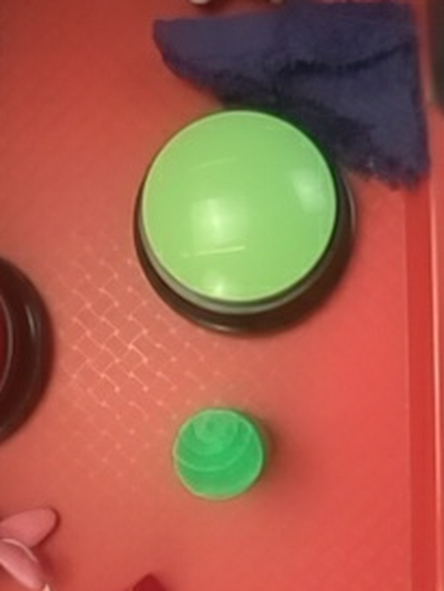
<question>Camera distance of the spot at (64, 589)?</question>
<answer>Close to 11.3 inches.</answer>
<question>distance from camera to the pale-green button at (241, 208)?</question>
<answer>The camera is 10.4 inches from the pale-green button at (241, 208).</answer>
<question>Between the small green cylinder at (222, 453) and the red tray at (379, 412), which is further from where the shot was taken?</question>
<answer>The red tray sits farther back.</answer>
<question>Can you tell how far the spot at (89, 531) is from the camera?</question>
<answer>It's 11.4 inches away.</answer>
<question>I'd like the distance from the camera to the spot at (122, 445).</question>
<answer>I'd say 11.6 inches.</answer>
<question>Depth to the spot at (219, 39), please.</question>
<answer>Depth: 11.2 inches.</answer>
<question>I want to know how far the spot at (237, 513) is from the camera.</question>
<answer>Close to 11.1 inches.</answer>
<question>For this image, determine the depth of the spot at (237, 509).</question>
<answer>I'd estimate 11.1 inches.</answer>
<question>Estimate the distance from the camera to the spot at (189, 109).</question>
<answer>12.2 inches, roughly.</answer>
